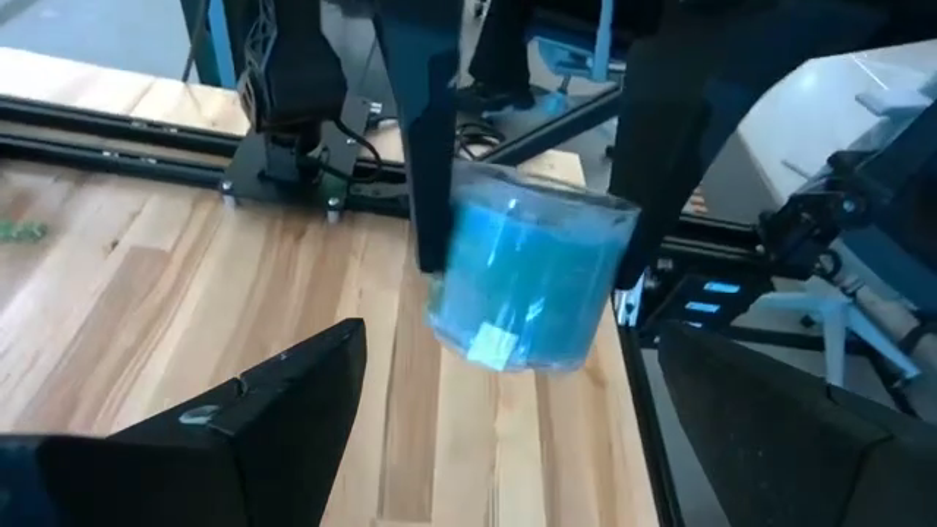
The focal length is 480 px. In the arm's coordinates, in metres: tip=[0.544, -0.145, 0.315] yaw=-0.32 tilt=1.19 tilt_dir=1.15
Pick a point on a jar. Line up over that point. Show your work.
Jar: pixel (529, 286)
Going straight down, the gripper lands at: (513, 354)
Error right in the image ≈ 0.001 m
Error up in the image ≈ 0.010 m
Image right, in the arm's axes = (cos(yaw), sin(yaw)) = (cos(-0.32), sin(-0.32)) = (0.949, -0.315)
Image up, in the arm's axes = (-sin(yaw), cos(yaw)) = (0.315, 0.949)
Move = error right · image right + error up · image up = 0.001 · (0.949, -0.315) + 0.010 · (0.315, 0.949) = (0.004, 0.009) m
Target = tip + move = (0.544, -0.145) + (0.004, 0.009) = (0.548, -0.136) m
Distance to move = √(0.004² + 0.009²) = 0.010 m
Lined up already (within 0.02 m)? 0.010 < 0.02, so yes
